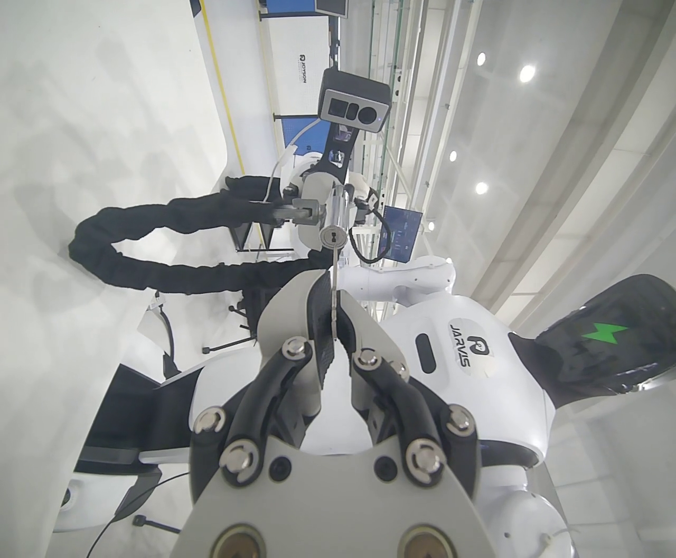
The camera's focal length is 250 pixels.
Prompt: How far does the spot at (156, 200) sit from the spot at (585, 56)? In mm, please. A rough figure will do.
Response: 4496

Prompt: Figure out the depth difference between the spot at (248, 357) and the closer spot at (156, 200)
In mm, please. A rough figure will do.
Response: 192

Prompt: Find the real distance, not the image one, between the spot at (248, 357) and the spot at (486, 326). In mm, please. A rough figure will do.
Response: 458

Prompt: Say whether the spot at (487, 479) sits closer to the lens than the spot at (567, 258) does. True or false?
Response: True.

Prompt: Need depth of the spot at (486, 326) from the camera. In mm, please. A rough figure will do.
Response: 414

Prompt: Which of the spot at (585, 56) and the spot at (72, 258) is at the greater distance from the camera?
Response: spot at (585, 56)

Prompt: What is the Euclidean distance between the spot at (72, 258) and the spot at (487, 479)? In mm, please. A rough figure will do.
Response: 541

